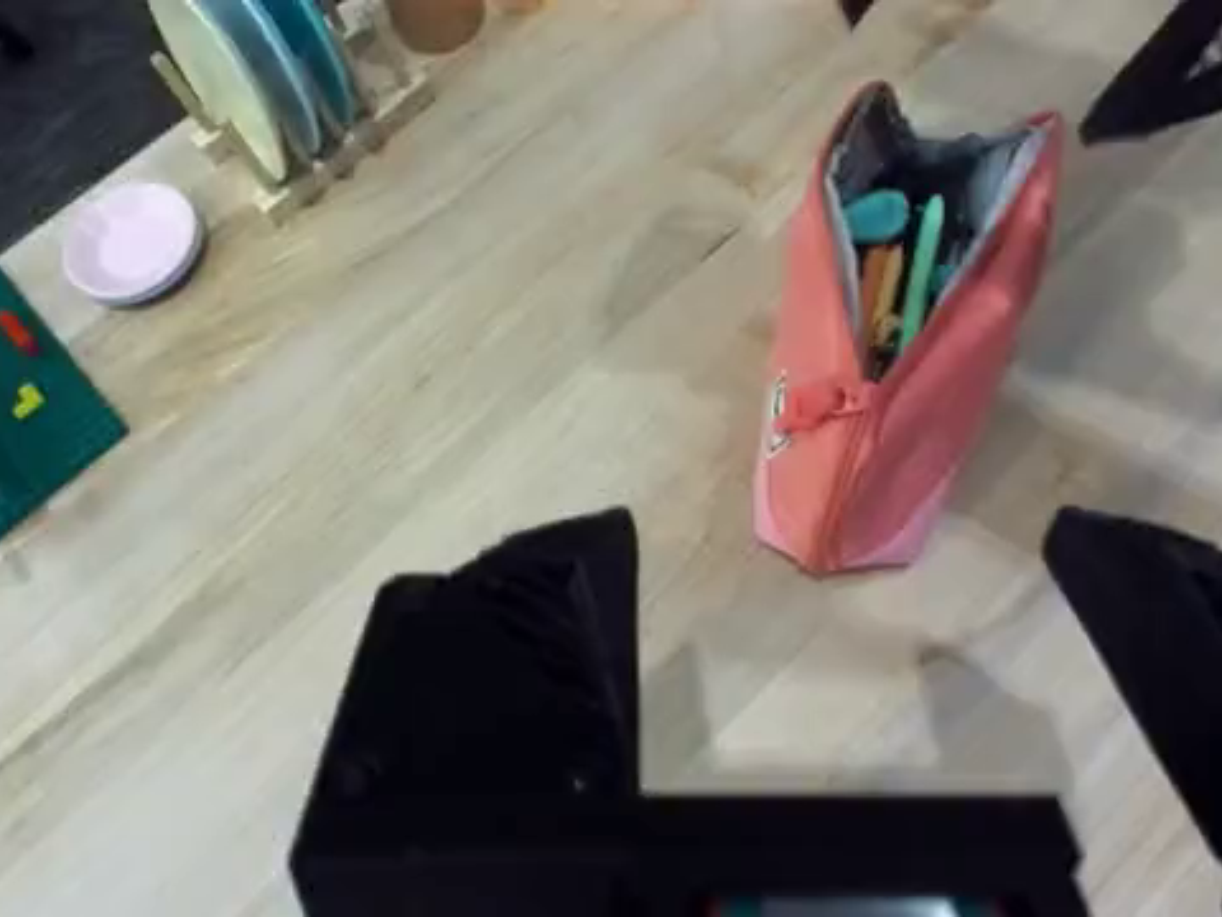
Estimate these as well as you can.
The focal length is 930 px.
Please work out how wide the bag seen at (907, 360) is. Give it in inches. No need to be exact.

approx. 4 in

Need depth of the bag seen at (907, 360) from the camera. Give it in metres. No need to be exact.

approx. 0.37 m

